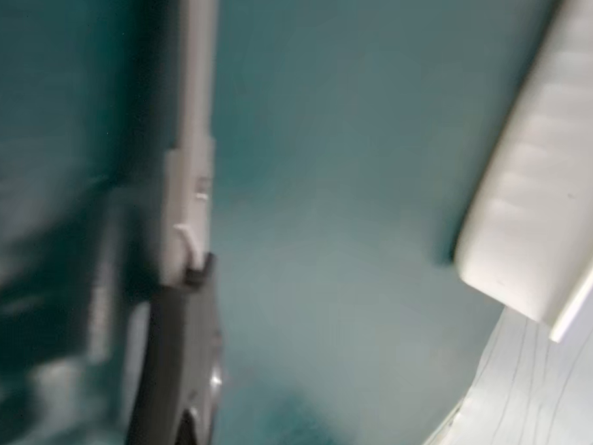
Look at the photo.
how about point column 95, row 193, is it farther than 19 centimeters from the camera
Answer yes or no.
no
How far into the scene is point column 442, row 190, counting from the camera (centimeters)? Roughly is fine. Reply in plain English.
Point column 442, row 190 lies at roughly 26 centimeters from the camera.
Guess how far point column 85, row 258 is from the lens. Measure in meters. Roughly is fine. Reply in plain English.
Point column 85, row 258 has a depth from the camera of 0.08 meters.
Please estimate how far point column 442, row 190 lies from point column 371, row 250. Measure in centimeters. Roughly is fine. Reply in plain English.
The straight-line distance between point column 442, row 190 and point column 371, row 250 is 7 centimeters.
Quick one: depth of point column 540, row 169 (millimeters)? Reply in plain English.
From the viewpoint of this photo, point column 540, row 169 is 288 millimeters away.
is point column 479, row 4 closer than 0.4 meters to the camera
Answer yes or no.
yes
